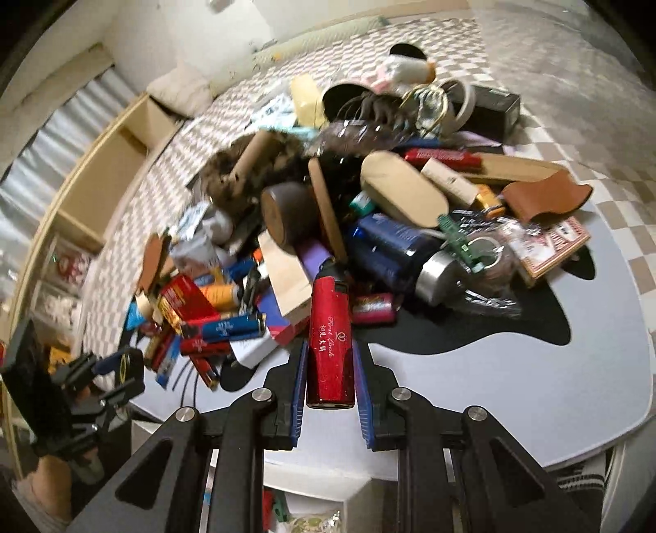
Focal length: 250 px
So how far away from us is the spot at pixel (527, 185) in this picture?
It's about 167 millimeters away.

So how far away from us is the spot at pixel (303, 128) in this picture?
It's about 310 millimeters away.

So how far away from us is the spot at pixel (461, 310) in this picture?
It's about 179 millimeters away.

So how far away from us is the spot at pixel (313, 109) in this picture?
It's about 287 millimeters away.

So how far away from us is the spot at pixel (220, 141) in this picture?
It's about 603 millimeters away.

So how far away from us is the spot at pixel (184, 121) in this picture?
It's about 925 millimeters away.

